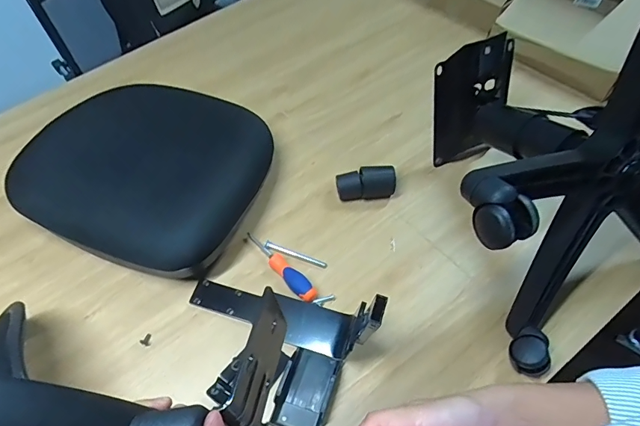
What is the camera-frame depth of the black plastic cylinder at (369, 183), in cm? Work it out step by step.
Edges: (335, 184), (396, 180)
Physical span across the view ~ 11.6 cm
Span in pixels = sqrt((396 - 335)**2 + (184 - 180)**2) = 61 px
Focal length ~ 420 px
Depth = focal length * physical span / span in pixels = 420 * 11.6 / 61 = 79.9 cm
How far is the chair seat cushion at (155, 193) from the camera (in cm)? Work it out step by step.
Edges: (30, 140), (230, 239)
Physical span across the view ~ 42.8 cm
Span in pixels = sqrt((230 - 30)**2 + (239 - 140)**2) = 223 px
Depth = focal length * physical span / span in pixels = 420 * 42.8 / 223 = 80.6 cm
